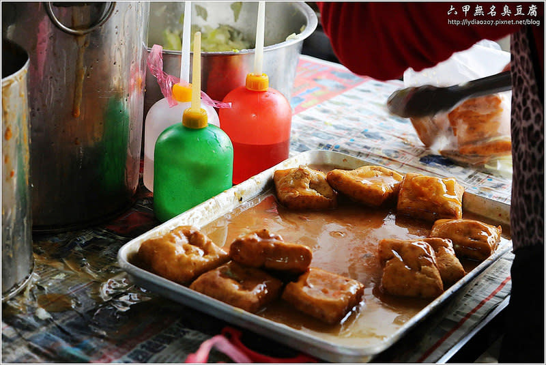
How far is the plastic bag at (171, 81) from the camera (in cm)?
150.0
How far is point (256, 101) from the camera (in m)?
1.521
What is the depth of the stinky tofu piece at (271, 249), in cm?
129.1
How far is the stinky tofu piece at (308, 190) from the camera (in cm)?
144.6
